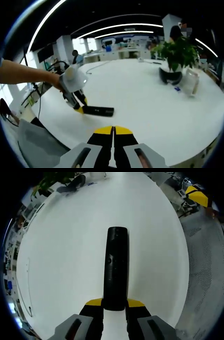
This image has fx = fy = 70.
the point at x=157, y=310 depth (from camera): 113 millimetres
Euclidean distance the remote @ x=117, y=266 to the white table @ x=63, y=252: 134 millimetres
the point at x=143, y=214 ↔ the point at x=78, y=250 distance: 177 millimetres
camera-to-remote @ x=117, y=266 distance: 112 millimetres
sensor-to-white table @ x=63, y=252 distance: 144 millimetres
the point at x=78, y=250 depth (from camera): 142 millimetres
